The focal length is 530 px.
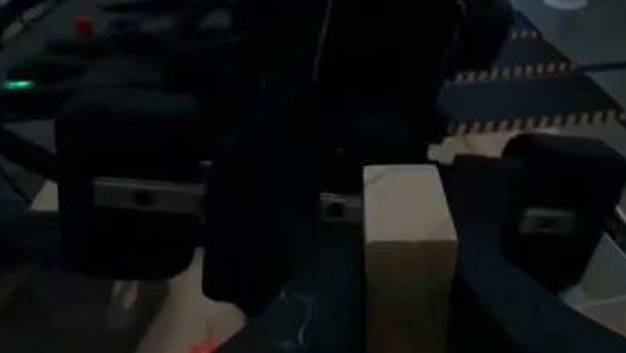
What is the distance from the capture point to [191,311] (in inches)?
22.64

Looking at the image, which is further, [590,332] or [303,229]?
[303,229]

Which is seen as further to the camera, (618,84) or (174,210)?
(618,84)

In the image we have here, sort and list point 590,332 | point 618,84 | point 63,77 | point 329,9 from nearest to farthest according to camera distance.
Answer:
point 590,332, point 329,9, point 63,77, point 618,84

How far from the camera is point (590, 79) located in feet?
8.849

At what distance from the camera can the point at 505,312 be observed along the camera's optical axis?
7.0cm

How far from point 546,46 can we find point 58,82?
9.318ft

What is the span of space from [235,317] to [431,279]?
50.4cm

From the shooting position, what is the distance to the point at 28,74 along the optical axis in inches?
37.39

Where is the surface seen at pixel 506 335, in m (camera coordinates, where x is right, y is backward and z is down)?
(0.025, -0.067, 0.020)

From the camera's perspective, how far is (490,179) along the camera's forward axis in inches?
6.59

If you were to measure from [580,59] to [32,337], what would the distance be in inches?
121.39

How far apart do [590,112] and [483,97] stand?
1.627 ft

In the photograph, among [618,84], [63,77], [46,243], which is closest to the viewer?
[46,243]

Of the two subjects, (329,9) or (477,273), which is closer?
(477,273)

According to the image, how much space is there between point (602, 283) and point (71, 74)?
887 millimetres

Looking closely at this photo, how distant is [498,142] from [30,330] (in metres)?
0.639

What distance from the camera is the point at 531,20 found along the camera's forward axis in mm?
3453

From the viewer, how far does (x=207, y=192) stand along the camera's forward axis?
16.5 centimetres

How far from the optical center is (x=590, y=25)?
10.805 ft

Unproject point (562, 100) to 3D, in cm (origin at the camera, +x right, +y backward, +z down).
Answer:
(121.0, -248.9, -36.5)

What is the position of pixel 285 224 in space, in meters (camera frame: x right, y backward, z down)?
(-0.008, -0.159, 0.014)

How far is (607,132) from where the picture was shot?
2.299m
